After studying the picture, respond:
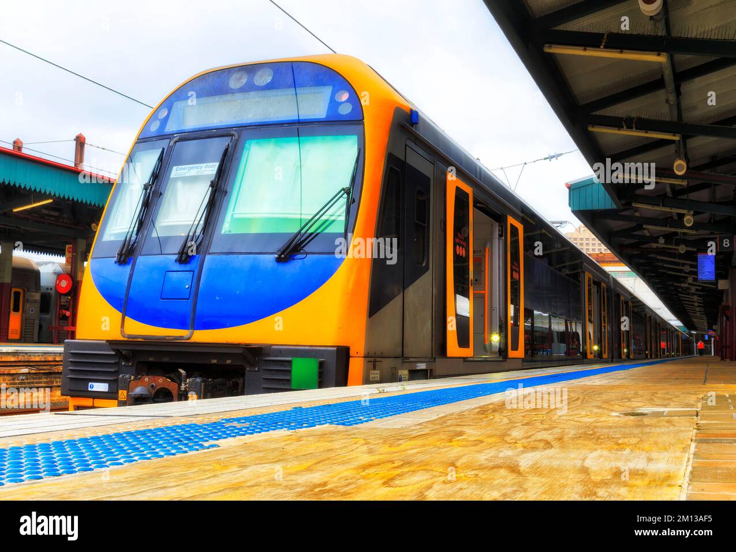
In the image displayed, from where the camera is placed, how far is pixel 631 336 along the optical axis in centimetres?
2409

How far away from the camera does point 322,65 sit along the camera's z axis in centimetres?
566

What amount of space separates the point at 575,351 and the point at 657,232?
797cm

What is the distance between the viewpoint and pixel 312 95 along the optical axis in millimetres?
5565

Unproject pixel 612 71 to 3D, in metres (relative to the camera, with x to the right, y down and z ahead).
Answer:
(3.26, -2.73, 8.93)

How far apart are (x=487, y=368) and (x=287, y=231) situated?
3.69 metres

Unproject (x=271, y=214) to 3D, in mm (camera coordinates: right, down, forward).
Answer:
(-769, -487, 5298)

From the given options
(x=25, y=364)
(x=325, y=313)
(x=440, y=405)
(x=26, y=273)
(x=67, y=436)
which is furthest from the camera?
(x=26, y=273)

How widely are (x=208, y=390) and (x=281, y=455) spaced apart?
3672 millimetres

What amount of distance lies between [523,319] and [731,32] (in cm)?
426

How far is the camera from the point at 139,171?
595cm

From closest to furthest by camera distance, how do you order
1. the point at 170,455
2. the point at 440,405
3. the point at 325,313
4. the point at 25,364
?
1. the point at 170,455
2. the point at 440,405
3. the point at 325,313
4. the point at 25,364

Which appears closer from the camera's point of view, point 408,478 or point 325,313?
point 408,478

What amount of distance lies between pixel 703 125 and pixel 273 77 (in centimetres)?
731

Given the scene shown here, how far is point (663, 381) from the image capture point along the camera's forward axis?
5636mm

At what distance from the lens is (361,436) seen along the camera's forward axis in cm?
198

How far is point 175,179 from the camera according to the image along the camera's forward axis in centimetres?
576

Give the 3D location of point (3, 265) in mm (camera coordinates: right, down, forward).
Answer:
(-11082, -307, 20279)

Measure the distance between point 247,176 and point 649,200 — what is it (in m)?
11.7

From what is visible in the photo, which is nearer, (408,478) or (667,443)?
(408,478)

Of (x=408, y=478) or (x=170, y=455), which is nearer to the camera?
(x=408, y=478)

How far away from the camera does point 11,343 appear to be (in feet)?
62.0

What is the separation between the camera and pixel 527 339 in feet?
32.0
